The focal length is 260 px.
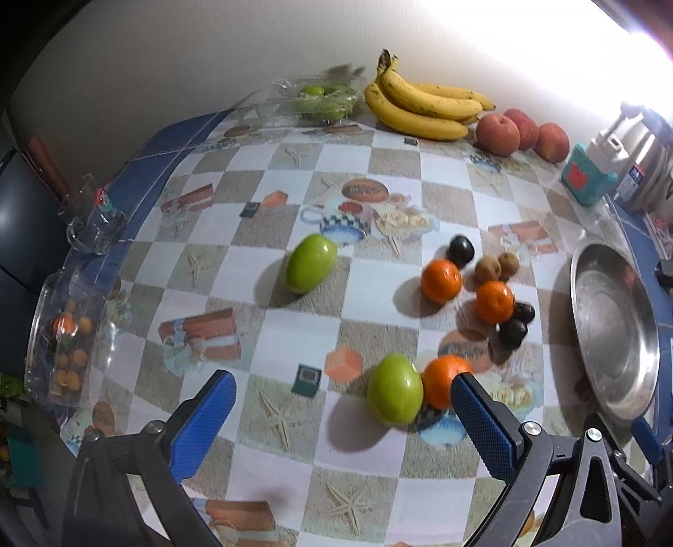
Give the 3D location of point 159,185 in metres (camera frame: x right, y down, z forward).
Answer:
(-0.311, -0.190, 0.332)

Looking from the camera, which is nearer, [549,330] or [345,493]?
[345,493]

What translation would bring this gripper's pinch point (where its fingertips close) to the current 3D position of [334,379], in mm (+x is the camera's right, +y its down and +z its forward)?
(-4, 31, 65)

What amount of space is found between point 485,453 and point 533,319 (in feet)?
0.56

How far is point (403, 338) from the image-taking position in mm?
206

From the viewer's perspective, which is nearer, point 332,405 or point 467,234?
point 332,405

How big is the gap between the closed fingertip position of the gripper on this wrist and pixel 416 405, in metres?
0.07

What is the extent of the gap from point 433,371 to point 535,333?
0.13m

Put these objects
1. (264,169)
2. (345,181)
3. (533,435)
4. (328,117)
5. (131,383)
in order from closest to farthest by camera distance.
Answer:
1. (533,435)
2. (131,383)
3. (345,181)
4. (264,169)
5. (328,117)

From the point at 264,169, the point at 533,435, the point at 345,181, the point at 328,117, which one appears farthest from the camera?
the point at 328,117

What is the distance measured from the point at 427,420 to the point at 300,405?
0.10 meters

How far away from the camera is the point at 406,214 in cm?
26.1

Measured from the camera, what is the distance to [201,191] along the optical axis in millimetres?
302

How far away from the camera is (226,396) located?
0.315 feet

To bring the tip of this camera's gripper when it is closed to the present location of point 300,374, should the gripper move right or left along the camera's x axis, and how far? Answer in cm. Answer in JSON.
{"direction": "left", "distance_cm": 3.2}

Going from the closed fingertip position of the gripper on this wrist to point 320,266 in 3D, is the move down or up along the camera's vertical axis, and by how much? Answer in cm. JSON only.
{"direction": "up", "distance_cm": 5.8}

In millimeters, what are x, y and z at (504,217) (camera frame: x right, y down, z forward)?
(197, -94, 255)

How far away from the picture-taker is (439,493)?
0.15m

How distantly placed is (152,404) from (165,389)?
0.02 metres

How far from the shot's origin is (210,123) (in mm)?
414

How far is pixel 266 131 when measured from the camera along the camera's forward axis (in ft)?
1.18

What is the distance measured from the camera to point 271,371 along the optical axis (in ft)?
0.66

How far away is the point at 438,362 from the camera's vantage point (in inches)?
6.72

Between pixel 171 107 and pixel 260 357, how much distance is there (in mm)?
682

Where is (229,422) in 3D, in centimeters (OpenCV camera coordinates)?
(-9.3, 10.5, 18.3)

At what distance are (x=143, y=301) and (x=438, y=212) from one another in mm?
353

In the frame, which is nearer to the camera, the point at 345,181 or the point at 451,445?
the point at 451,445
